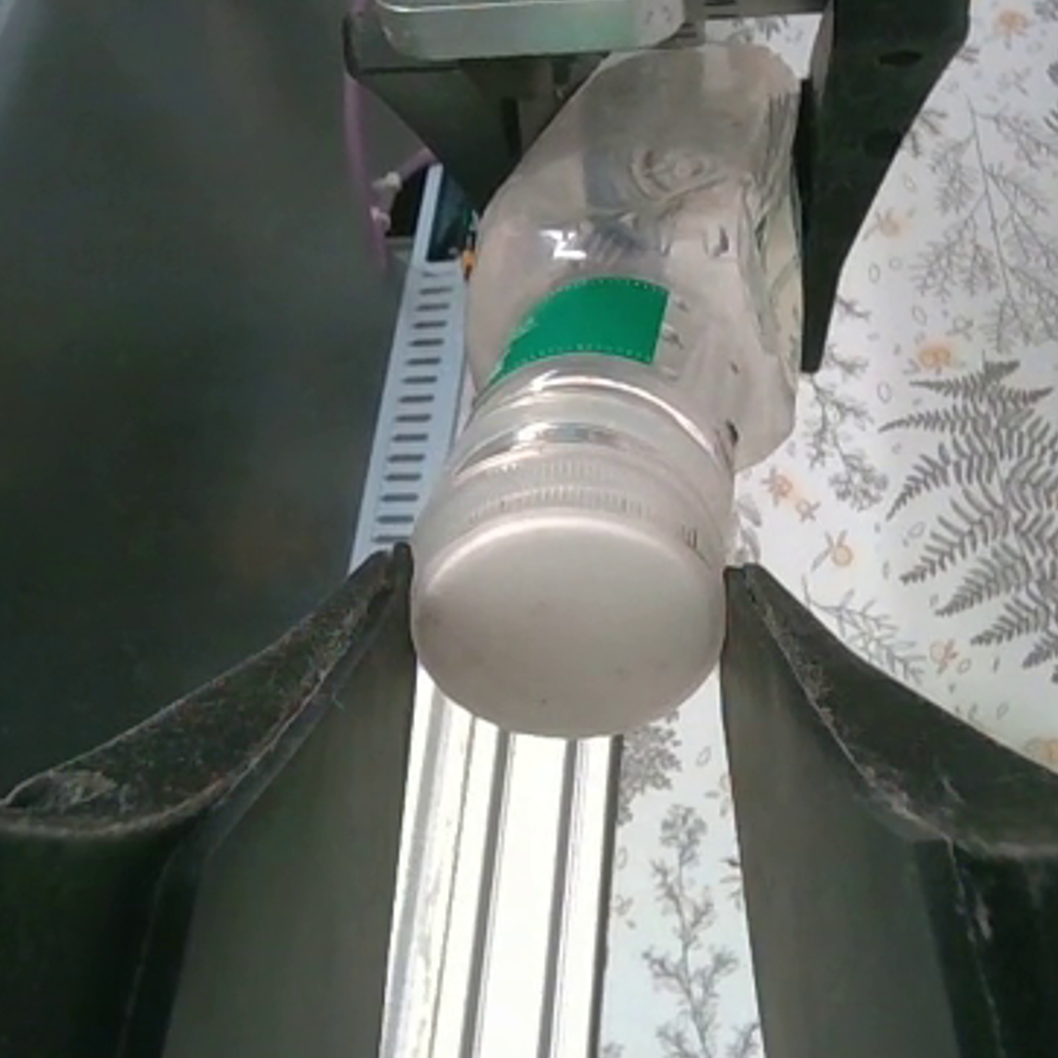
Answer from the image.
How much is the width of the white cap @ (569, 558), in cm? approximately 4 centimeters
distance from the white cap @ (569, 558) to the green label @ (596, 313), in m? approximately 0.05 meters
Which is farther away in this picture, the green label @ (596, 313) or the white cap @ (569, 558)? the green label
